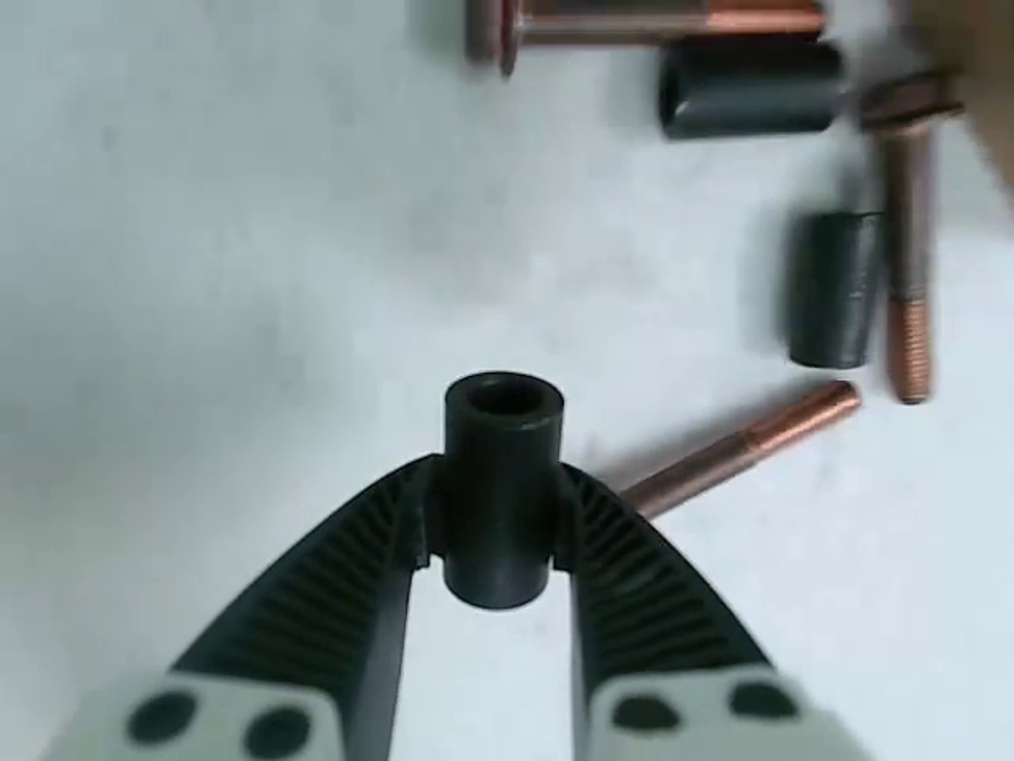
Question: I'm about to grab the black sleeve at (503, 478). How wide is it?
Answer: That'd be about 2.3cm.

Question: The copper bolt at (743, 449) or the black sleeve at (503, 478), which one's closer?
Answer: It looks like the black sleeve is nearer.

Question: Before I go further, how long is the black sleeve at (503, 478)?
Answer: Around 4.3cm long.

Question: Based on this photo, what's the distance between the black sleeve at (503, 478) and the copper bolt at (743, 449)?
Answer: About 7.6cm.

